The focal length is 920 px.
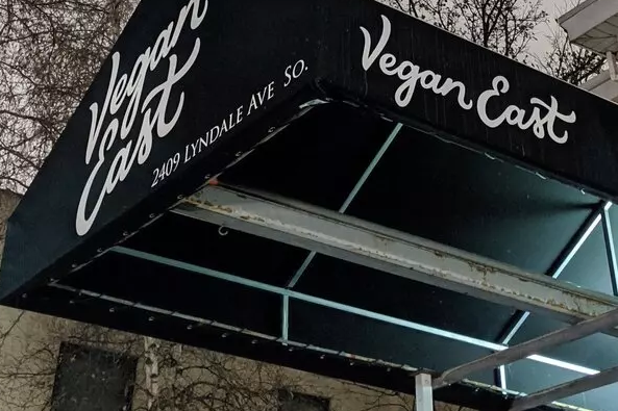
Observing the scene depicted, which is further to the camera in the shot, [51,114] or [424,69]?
[51,114]

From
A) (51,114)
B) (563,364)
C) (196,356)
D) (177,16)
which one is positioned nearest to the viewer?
(177,16)

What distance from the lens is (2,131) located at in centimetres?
909

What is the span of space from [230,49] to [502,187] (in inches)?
60.1

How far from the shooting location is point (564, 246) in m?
4.60

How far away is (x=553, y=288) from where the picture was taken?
4.18 metres

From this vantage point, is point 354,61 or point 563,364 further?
point 563,364

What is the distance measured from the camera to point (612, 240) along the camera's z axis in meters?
4.52

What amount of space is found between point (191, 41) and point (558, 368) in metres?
3.19

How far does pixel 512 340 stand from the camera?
203 inches

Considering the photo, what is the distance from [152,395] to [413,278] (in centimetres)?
536

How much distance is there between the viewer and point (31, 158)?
909cm

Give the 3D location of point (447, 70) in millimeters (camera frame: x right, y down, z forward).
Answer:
(461, -451, 3061)

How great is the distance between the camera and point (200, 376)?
11.4m

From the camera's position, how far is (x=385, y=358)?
488 cm

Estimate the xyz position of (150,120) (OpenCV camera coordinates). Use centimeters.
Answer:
(-59, -32, 344)

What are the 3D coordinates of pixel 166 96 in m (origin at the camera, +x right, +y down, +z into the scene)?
(-0.53, -0.40, 3.40)

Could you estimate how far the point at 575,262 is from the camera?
4.73 m

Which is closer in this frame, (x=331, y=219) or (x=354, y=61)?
(x=354, y=61)

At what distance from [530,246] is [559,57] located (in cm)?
1053

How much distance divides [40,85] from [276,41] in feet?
21.9

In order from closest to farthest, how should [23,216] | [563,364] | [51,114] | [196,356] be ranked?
1. [23,216]
2. [563,364]
3. [51,114]
4. [196,356]

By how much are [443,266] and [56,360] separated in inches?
317
